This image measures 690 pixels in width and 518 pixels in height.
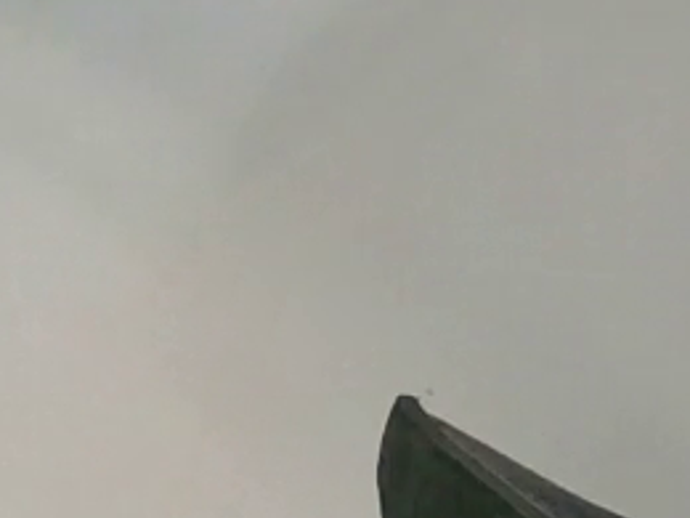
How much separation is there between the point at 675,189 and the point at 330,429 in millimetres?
173

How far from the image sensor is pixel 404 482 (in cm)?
14.3

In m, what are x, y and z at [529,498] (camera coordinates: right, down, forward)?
(0.017, 0.024, 0.120)

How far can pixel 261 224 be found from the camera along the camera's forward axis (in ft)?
1.641

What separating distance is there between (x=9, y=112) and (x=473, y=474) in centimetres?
45.2

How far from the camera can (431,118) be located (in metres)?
0.528

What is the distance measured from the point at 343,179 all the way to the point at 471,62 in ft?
0.271

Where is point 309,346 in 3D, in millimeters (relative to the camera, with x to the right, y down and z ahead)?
(-16, 35, 470)

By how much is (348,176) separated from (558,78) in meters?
0.102

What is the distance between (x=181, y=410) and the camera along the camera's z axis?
0.456m

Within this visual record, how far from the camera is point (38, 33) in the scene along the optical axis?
0.558 m

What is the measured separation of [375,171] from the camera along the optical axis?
514mm

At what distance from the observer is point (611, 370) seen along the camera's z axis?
18.38 inches

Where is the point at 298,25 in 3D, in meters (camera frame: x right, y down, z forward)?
(-0.024, -0.110, 0.557)

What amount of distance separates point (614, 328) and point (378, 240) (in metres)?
0.096

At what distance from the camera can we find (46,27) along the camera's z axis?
0.559 meters

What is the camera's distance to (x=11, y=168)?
1.695 feet
